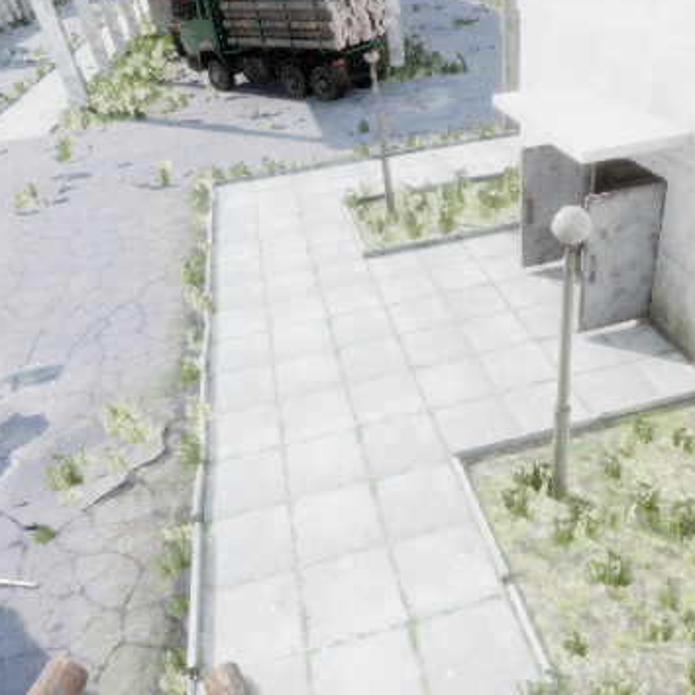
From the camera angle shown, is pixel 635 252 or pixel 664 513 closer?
pixel 664 513

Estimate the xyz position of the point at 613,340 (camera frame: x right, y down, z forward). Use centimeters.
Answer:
(409, -10, 914)

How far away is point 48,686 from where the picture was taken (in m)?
5.35

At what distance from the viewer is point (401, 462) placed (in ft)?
25.6

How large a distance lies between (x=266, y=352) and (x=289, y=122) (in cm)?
1404

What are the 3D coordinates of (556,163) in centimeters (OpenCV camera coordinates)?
(354, -306, 1023)

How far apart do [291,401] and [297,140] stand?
13.2 meters

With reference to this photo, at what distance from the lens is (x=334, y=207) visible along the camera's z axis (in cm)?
1522

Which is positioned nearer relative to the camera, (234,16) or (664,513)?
(664,513)

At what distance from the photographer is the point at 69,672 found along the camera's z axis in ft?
17.9

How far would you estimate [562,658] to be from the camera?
5390 mm

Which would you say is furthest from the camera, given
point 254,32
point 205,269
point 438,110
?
point 254,32

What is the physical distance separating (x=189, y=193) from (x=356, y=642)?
1399 cm

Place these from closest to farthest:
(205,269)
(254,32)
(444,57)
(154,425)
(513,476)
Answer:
1. (513,476)
2. (154,425)
3. (205,269)
4. (254,32)
5. (444,57)

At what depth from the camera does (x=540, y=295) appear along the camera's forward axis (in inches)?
415

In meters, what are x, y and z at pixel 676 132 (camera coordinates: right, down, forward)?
(4.12, -2.68, 7.43)

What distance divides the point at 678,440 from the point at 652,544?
1.56 meters

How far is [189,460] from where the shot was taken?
827cm

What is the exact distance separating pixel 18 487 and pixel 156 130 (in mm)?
17796

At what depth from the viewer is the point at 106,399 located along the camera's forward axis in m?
10.0

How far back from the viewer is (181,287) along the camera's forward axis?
12.8 meters

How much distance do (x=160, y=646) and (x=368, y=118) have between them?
18.5 metres

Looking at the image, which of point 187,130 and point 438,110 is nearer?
point 438,110
